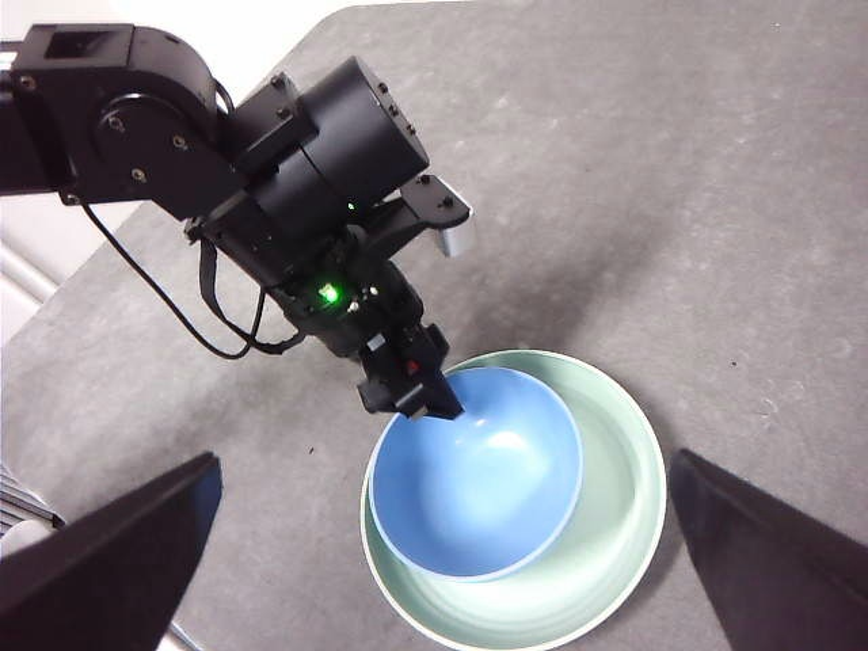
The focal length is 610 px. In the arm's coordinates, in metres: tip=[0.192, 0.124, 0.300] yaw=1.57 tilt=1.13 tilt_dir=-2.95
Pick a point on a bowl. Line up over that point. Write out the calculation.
Bowl: pixel (478, 472)
Spot straight below the gripper: below the picture
Offset right in the picture ≈ -0.077 m
Offset up in the picture ≈ 0.138 m
Picture right, in the arm's axes = (cos(yaw), sin(yaw)) = (cos(1.57), sin(1.57)) = (0.001, 1.000)
Picture up, in the arm's axes = (-sin(yaw), cos(yaw)) = (-1.000, 0.001)
Move = offset right · picture right + offset up · picture up = -0.077 · (0.001, 1.000) + 0.138 · (-1.000, 0.001) = (-0.138, -0.077) m
Target = tip + move = (0.192, 0.124) + (-0.138, -0.077) = (0.054, 0.047) m
Distance to move = √((-0.138)² + (-0.077)²) = 0.158 m
Lined up before the move (within 0.02 m)? 0.158 ≥ 0.02, so no
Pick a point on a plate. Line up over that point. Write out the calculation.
Plate: pixel (619, 521)
Spot straight below the gripper: below the picture
Offset right in the picture ≈ 0.007 m
Offset up in the picture ≈ 0.099 m
Picture right, in the arm's axes = (cos(yaw), sin(yaw)) = (cos(1.57), sin(1.57)) = (0.001, 1.000)
Picture up, in the arm's axes = (-sin(yaw), cos(yaw)) = (-1.000, 0.001)
Move = offset right · picture right + offset up · picture up = 0.007 · (0.001, 1.000) + 0.099 · (-1.000, 0.001) = (-0.099, 0.007) m
Target = tip + move = (0.192, 0.124) + (-0.099, 0.007) = (0.093, 0.131) m
Distance to move = √((-0.099)² + 0.007²) = 0.099 m
Lined up before the move (within 0.02 m)? 0.099 ≥ 0.02, so no
